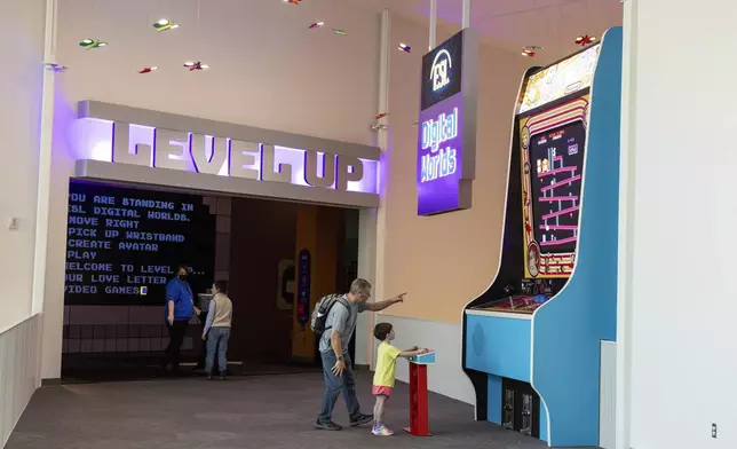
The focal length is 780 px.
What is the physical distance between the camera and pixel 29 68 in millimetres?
8867

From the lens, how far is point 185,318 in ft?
35.3

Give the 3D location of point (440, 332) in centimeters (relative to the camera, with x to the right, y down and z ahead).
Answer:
(85, 128, 916)

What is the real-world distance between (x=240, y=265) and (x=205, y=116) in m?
5.61

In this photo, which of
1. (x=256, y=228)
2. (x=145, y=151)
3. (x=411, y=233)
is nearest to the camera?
(x=145, y=151)

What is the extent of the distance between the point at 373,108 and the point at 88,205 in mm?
4434

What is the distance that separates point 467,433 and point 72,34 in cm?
656

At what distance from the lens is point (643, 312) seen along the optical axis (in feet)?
19.6

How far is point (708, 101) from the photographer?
5.55 metres

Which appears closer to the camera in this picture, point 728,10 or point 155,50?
point 728,10

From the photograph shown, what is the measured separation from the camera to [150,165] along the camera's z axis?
964 centimetres

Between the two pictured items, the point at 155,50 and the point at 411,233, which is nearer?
the point at 155,50

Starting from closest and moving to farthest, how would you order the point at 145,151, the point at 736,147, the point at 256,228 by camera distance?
the point at 736,147 → the point at 145,151 → the point at 256,228

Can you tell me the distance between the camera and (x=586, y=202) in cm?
662

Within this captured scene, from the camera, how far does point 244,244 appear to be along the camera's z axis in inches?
607

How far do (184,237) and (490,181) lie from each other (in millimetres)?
5230

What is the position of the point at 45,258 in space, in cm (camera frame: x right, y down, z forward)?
(-372, 39, 892)

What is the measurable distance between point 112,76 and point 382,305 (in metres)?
4.66

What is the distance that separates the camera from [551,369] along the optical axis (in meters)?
6.50

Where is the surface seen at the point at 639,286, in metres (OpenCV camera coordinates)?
(2.11, 0.49, 6.04)

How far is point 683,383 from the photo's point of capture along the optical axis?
5562mm

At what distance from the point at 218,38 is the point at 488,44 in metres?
4.72
